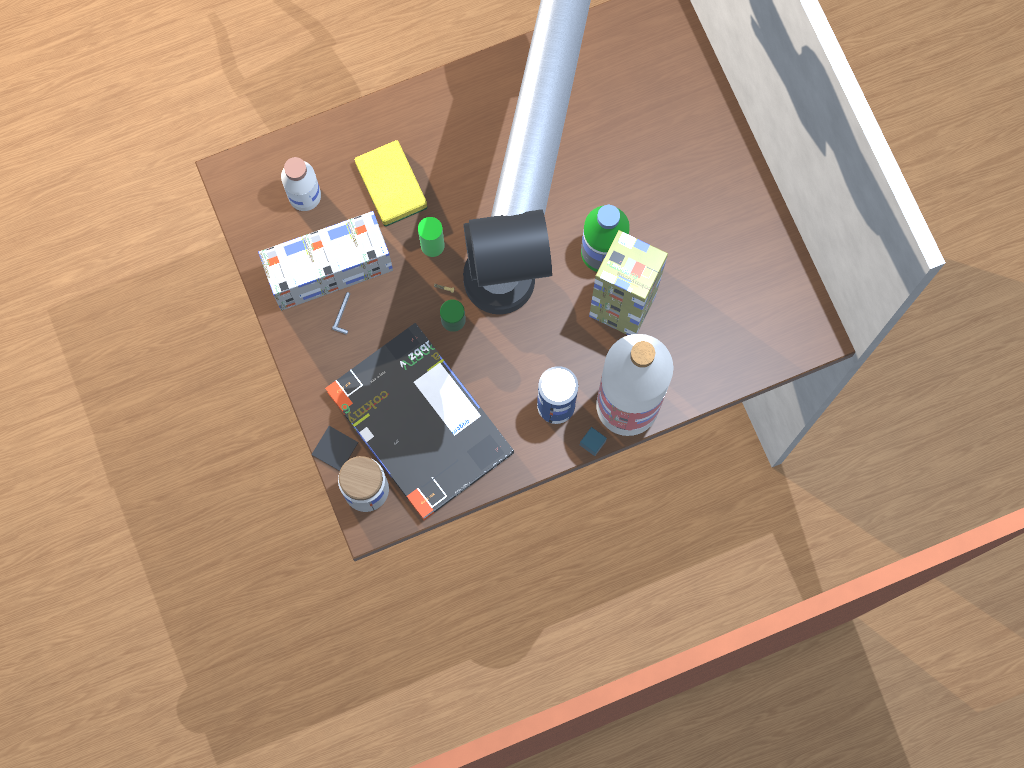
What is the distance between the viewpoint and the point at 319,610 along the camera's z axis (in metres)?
3.375

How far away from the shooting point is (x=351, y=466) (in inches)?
95.69

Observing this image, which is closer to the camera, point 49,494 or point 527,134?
point 527,134

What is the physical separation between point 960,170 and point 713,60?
1.068m

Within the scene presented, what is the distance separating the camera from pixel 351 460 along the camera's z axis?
243.2 cm

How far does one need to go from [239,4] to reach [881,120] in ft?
4.238

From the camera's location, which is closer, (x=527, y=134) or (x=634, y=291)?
(x=527, y=134)

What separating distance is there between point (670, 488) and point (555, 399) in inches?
41.28

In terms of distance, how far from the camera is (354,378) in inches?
99.79

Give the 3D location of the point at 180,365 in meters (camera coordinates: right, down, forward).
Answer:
(-0.631, -0.035, 3.477)

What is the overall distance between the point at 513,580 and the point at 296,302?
0.994 m

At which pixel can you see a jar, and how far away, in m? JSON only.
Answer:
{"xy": [363, 484], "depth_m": 2.425}

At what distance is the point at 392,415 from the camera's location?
8.278ft

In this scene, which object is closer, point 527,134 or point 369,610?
point 527,134

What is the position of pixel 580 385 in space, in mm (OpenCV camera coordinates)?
(96, 2, 2560)

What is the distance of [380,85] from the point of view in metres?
3.600

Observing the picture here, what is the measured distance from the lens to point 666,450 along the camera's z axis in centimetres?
344.0

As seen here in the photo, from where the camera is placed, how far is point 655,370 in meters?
2.285

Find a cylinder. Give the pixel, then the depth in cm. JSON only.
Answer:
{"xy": [431, 236], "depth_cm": 252.4}
